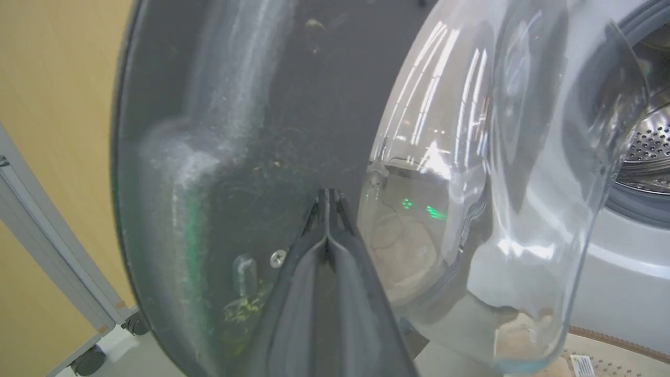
the surface at (603,297) / the surface at (83,307) distance (millimeters) ... 942
the surface at (92,302) distance to camera (millimeters) ... 448
the surface at (601,257) z distance from camera (millimeters) ... 396
distance from camera to the surface at (605,242) (millimeters) ... 392
the surface at (83,307) depth (millimeters) ... 445
the surface at (595,364) distance from the surface at (601,257) (millimeters) ... 167
